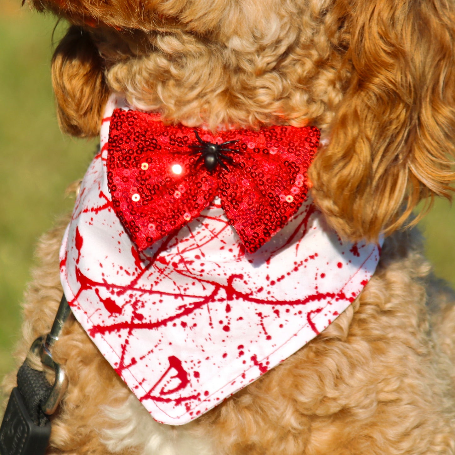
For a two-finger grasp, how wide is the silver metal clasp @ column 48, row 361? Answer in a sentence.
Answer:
The real width of the silver metal clasp @ column 48, row 361 is roughly 2.1 cm.
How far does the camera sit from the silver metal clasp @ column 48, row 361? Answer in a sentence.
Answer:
The distance between the camera and the silver metal clasp @ column 48, row 361 comes out to 49.0 cm.
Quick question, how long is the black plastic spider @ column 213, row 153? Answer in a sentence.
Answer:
The span of the black plastic spider @ column 213, row 153 along its longest direction is 2.7 cm.
